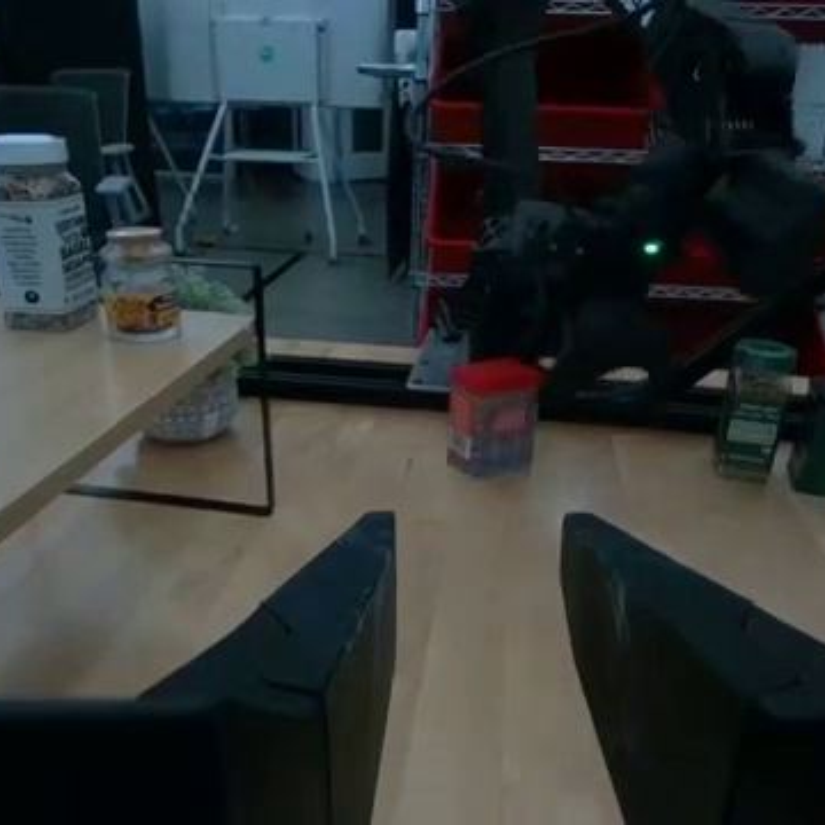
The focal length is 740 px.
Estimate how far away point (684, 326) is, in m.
1.98
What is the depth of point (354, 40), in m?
4.67
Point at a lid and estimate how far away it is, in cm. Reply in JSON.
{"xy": [10, 150], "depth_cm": 40.4}
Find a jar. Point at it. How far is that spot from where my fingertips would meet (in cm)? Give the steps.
Where the fingertips would meet: pixel (483, 548), depth ≈ 11.0 cm
Jar: pixel (35, 218), depth ≈ 41.1 cm
Ahead = object depth - fingertip depth = 41.1 - 11.0 = 30.1 cm
Right of the fingertips ≈ -22.2 cm
Down from the fingertips ≈ -13.1 cm
Total distance = √(ahead² + right² + down²) = √(30.1² + (-22.2)² + (-13.1)²) = 39.6 cm
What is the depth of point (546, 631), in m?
0.43
